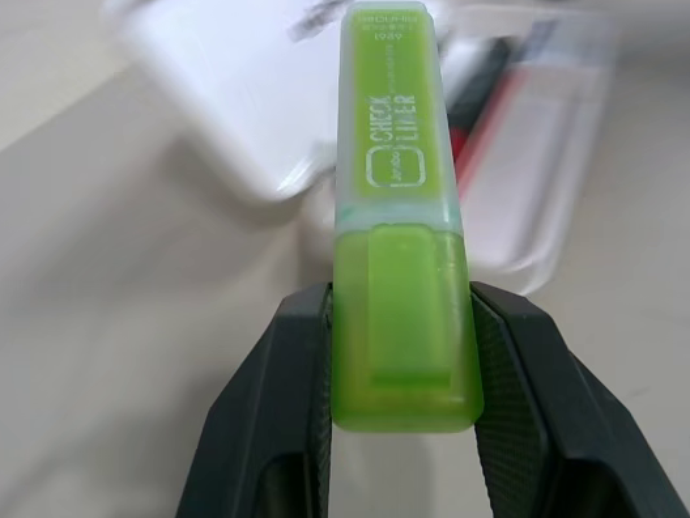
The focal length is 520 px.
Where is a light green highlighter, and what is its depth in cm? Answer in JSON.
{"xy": [407, 374], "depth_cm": 8.0}
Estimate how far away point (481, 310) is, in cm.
8.2
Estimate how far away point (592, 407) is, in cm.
6.2
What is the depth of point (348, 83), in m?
0.117
